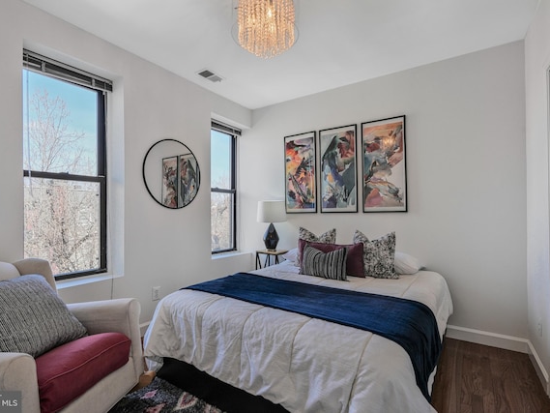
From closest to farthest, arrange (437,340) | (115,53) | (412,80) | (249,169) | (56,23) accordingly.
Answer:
(437,340) → (56,23) → (115,53) → (412,80) → (249,169)

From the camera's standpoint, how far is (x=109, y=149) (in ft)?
9.20

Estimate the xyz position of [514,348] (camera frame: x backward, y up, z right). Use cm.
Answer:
(-264, -121, 204)

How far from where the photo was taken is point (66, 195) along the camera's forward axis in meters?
2.52

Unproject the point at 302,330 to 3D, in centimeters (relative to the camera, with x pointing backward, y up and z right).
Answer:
(-157, -64, 14)

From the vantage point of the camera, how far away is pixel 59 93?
248 centimetres

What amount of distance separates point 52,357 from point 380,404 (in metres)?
1.50

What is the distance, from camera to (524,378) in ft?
7.23

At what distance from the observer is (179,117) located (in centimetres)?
328

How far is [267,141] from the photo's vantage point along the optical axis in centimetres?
419

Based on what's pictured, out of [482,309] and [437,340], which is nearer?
[437,340]

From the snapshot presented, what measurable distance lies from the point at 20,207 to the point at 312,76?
2910 mm

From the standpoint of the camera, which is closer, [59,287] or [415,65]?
[59,287]

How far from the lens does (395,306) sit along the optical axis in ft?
6.14

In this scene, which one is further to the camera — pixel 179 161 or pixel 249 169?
pixel 249 169

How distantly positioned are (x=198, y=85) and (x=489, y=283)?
11.8 ft

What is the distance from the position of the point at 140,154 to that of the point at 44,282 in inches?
59.4

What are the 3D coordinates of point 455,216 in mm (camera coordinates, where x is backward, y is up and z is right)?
(-2938, -93, 1719)

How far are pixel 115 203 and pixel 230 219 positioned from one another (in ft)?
5.90

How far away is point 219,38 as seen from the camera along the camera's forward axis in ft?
8.43

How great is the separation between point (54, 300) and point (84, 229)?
3.78ft

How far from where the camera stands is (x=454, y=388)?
2.08 m

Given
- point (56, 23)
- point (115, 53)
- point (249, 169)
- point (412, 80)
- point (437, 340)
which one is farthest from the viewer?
point (249, 169)
